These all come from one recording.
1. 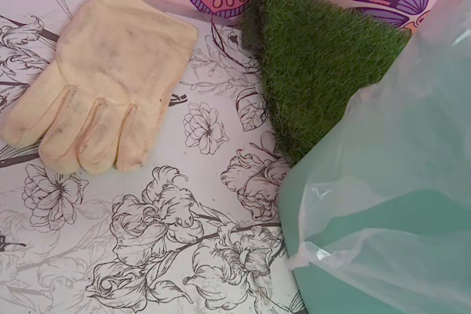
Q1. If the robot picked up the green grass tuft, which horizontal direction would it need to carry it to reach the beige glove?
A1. left

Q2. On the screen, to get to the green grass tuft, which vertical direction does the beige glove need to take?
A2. up

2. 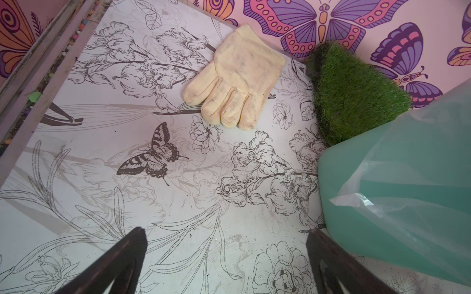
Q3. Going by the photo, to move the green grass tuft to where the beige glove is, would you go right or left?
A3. left

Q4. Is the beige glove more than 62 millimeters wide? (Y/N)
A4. Y

